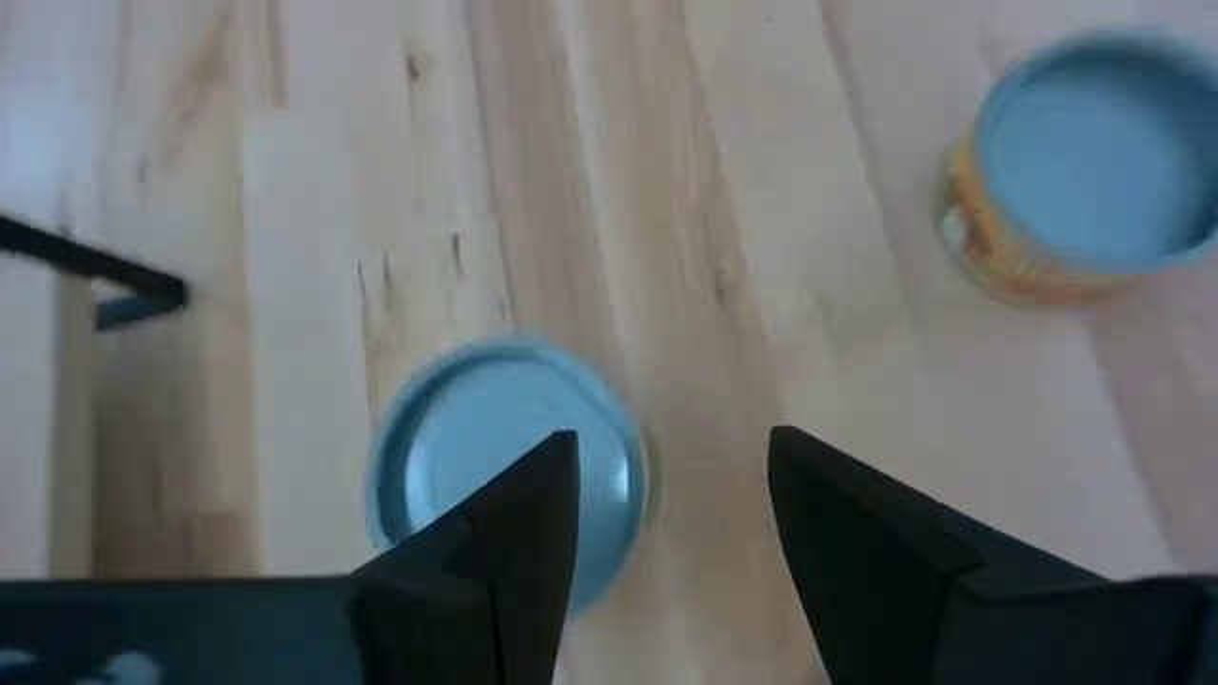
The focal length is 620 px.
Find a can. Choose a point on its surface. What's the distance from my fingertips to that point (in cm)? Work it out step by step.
Where the fingertips would meet: pixel (672, 455), depth ≈ 11.0 cm
Can: pixel (1080, 210), depth ≈ 15.5 cm
Ahead = object depth - fingertip depth = 15.5 - 11.0 = 4.5 cm
Right of the fingertips ≈ 10.8 cm
Down from the fingertips ≈ -5.4 cm
Distance = √(ahead² + right² + down²) = √(4.5² + 10.8² + (-5.4)²) = 12.9 cm
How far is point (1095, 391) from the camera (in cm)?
17.3
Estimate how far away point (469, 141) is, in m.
0.228
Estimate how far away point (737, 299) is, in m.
0.197
